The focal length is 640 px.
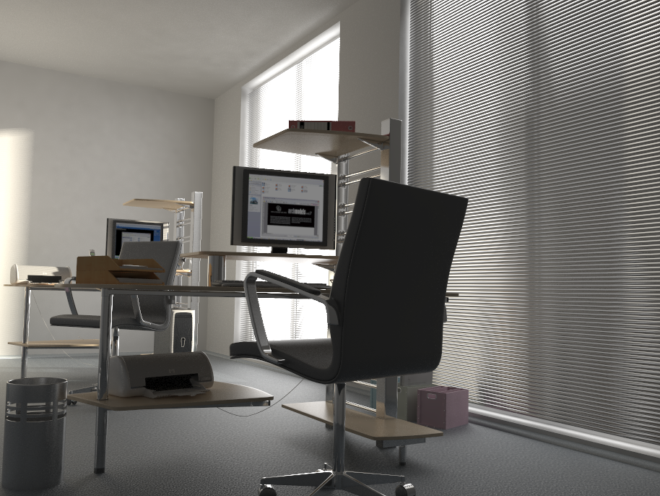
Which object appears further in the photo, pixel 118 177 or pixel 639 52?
pixel 118 177

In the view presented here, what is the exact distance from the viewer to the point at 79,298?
22.0ft

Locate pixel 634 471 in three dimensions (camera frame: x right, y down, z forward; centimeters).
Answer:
(128, 94, 270)

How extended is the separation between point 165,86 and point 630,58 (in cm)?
533

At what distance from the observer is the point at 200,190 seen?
7466mm

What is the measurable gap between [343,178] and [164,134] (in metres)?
4.38

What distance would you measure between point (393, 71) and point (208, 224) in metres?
3.63

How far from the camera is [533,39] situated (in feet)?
11.7

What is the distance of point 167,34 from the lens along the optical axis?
18.7ft

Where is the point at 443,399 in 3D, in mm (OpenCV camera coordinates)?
(614, 823, 3483)

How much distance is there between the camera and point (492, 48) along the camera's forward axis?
3829 mm

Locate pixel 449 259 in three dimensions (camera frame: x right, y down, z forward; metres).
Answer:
(0.40, 0.04, 2.14)

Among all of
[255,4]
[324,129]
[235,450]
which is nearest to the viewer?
[235,450]

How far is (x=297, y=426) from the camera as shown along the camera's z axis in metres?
3.42

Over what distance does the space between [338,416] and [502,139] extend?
86.8 inches

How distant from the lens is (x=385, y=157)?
3101 mm

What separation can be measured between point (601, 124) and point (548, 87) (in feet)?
1.39

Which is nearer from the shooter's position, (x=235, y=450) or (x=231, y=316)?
(x=235, y=450)

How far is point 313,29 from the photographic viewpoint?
5.55 m

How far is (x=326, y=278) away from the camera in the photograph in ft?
17.4

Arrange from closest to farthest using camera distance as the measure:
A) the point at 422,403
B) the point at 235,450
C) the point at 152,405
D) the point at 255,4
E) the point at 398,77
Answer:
the point at 152,405 < the point at 235,450 < the point at 422,403 < the point at 398,77 < the point at 255,4

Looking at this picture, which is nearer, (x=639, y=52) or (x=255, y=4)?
(x=639, y=52)

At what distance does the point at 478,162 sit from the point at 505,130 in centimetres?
26
